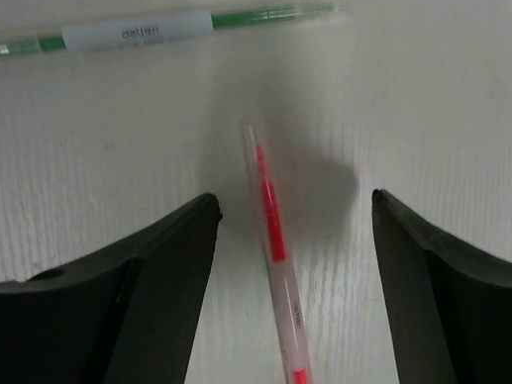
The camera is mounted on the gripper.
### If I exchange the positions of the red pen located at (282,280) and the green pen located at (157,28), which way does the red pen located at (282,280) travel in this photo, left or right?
left

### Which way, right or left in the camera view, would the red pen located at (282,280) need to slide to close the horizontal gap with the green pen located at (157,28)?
left

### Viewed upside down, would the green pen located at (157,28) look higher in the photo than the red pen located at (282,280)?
no

